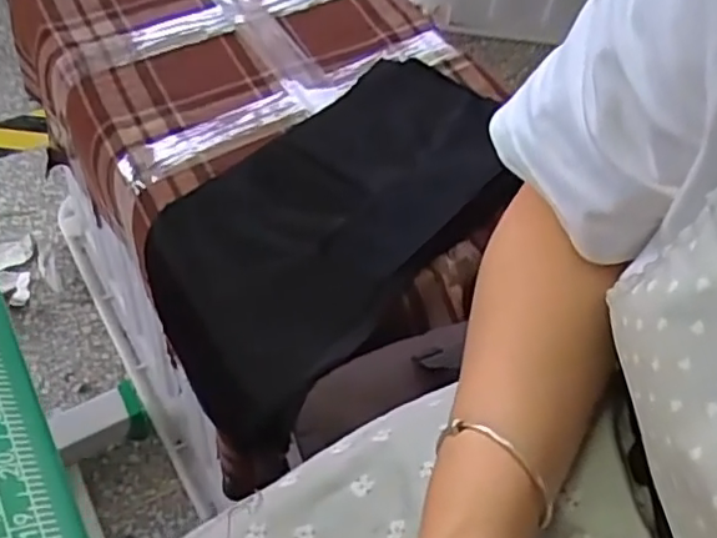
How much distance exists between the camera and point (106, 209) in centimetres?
85.7

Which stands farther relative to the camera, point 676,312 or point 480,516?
point 480,516

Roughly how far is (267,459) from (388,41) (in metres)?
0.546

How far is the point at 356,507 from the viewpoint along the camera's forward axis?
415mm

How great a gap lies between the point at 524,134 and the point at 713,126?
0.114 meters

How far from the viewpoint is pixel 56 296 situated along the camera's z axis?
1205 millimetres

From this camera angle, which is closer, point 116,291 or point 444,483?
point 444,483

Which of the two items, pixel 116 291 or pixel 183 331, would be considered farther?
pixel 116 291

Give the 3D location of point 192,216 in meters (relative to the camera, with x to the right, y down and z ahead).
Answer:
(-0.159, -0.050, 0.687)

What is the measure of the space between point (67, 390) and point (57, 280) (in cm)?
21.2

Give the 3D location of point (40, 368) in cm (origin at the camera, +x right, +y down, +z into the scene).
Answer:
(-49.5, 15.5, 110.8)

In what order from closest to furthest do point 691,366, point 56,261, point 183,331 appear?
1. point 691,366
2. point 183,331
3. point 56,261

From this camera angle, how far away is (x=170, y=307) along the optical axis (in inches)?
24.38

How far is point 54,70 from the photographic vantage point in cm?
89.0

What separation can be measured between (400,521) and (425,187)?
40.5 cm

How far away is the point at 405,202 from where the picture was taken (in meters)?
0.718

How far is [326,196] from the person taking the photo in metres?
0.724

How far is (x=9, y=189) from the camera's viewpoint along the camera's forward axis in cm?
137.9

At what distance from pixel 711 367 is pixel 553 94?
13.8cm

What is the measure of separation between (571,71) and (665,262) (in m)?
0.097

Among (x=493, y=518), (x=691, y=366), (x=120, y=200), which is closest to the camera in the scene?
(x=691, y=366)

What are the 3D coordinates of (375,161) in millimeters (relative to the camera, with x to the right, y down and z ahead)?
(18, -115, 775)

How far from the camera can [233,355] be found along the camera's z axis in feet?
2.082
